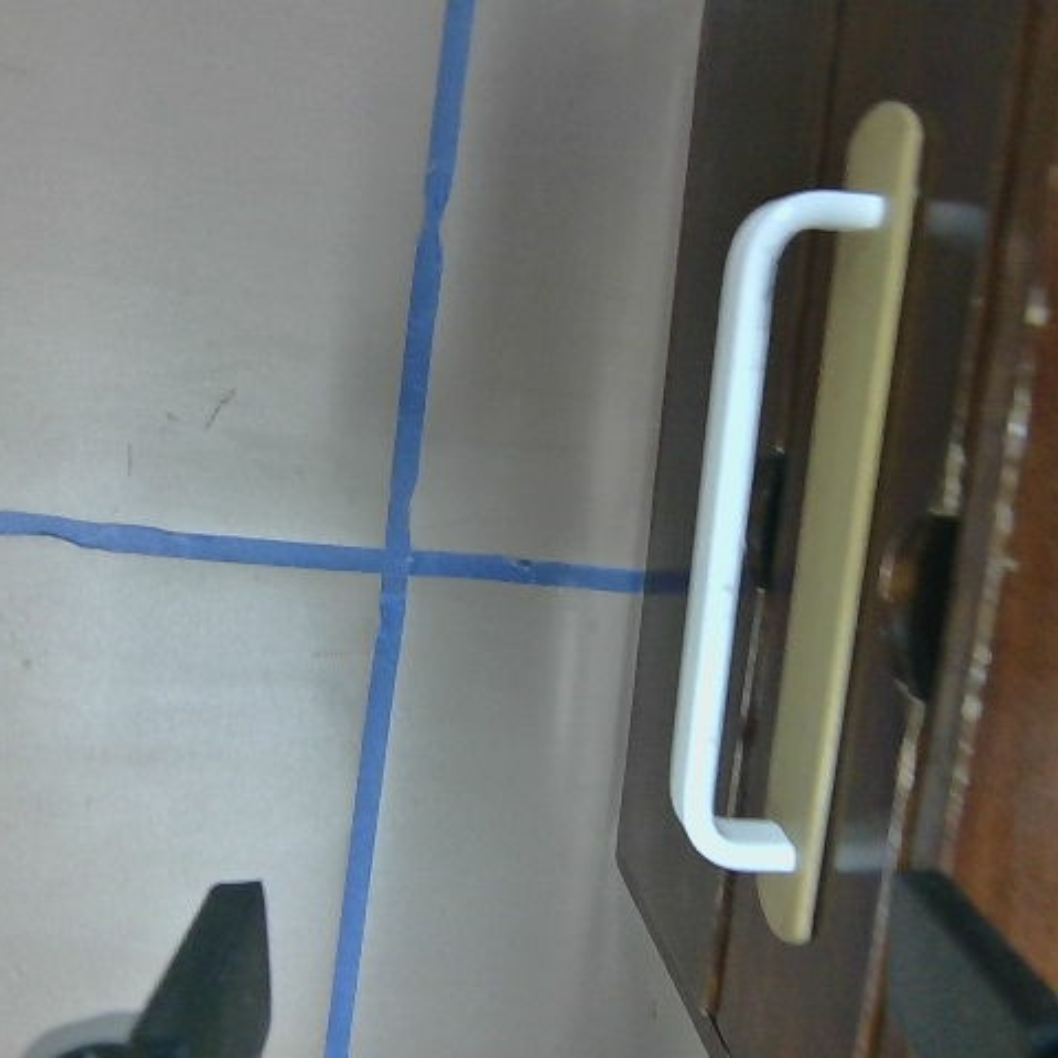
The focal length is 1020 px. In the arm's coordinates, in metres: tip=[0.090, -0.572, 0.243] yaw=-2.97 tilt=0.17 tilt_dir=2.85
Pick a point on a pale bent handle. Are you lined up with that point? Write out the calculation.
Pale bent handle: at (732, 843)
Spot straight below the gripper: (432, 563)
Gap right in the image ≈ 0.062 m
Gap up in the image ≈ -0.041 m
Image right, in the arm's axes = (cos(yaw), sin(yaw)) = (cos(-2.97), sin(-2.97)) = (-0.985, -0.171)
Image up, in the arm's axes = (-sin(yaw), cos(yaw)) = (0.171, -0.985)
Move = gap right · image right + gap up · image up = 0.062 · (-0.985, -0.171) + (-0.041) · (0.171, -0.985) = (-0.068, 0.030) m
New position = tip + move = (0.090, -0.572) + (-0.068, 0.030) = (0.022, -0.542) m
Length of the move = √((-0.068)² + 0.030²) = 0.074 m
Lined up (within 0.02 m)? 0.074 ≥ 0.02, so no
